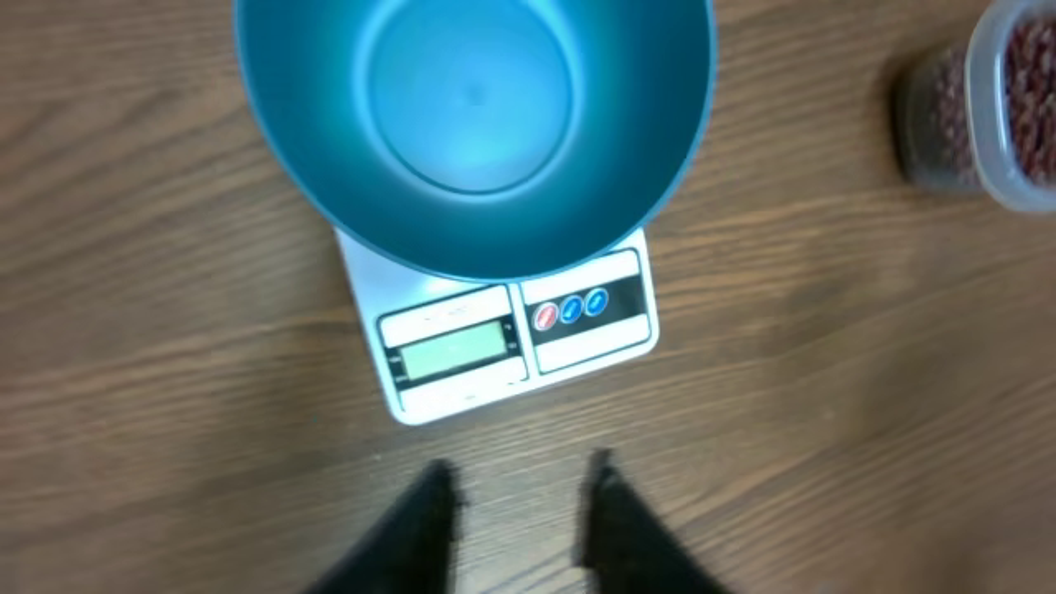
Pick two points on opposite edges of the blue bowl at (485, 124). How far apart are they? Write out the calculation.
Actual size ≈ 15.2 cm
Edge pixels: (269, 141), (700, 141)
Size in the image = 700 − 269 = 431 px
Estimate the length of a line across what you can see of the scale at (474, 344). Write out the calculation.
Actual size ≈ 15.2 cm
Edge pixels: (365, 332), (647, 253)
Size in the image = √((647 − 365)² + (332 − 253)²) = 293 px
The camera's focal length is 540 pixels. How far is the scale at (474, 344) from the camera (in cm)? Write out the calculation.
Distance = focal length × actual size / size in the image = 540 × 15.2 / 293 = 28.0 cm
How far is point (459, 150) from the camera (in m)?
0.247
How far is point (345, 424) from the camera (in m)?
0.284
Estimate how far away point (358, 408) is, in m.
0.284
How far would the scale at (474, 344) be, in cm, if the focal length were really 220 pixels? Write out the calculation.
Distance = focal length × actual size / size in the image = 220 × 15.2 / 293 = 11.4 cm
